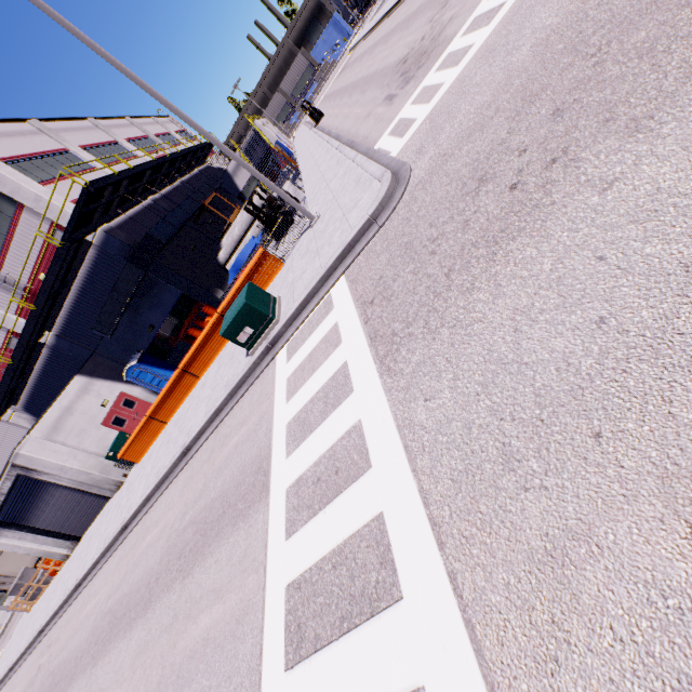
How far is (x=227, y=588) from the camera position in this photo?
5516 mm

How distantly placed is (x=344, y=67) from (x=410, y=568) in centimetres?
5652

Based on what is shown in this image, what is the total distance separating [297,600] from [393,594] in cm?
157

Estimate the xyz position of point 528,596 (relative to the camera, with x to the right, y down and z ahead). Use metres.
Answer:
(1.25, 1.72, 2.38)

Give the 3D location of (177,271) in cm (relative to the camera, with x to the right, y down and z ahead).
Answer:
(-998, -440, 2055)

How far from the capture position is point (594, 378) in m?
2.72

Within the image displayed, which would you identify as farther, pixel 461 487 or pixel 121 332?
pixel 121 332

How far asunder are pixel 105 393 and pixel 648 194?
25461 millimetres

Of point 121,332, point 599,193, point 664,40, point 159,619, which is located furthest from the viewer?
point 121,332

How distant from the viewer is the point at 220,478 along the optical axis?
817cm

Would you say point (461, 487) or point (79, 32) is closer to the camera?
point (461, 487)

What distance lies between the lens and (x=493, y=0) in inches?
369

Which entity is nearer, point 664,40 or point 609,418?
point 609,418

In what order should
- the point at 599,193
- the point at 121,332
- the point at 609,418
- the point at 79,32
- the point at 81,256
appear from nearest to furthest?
the point at 609,418 < the point at 599,193 < the point at 79,32 < the point at 81,256 < the point at 121,332

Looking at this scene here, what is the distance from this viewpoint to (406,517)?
11.5ft

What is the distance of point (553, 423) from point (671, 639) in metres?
1.35

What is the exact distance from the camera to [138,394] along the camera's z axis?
22.7 meters

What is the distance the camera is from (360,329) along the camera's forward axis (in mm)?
6227

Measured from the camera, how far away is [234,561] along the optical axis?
577cm

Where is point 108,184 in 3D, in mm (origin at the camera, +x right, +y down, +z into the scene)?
(-11136, -7584, 16234)

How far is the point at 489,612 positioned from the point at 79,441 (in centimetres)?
2199

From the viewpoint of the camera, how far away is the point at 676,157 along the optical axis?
3.08 m

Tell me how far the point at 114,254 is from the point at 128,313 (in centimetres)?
374
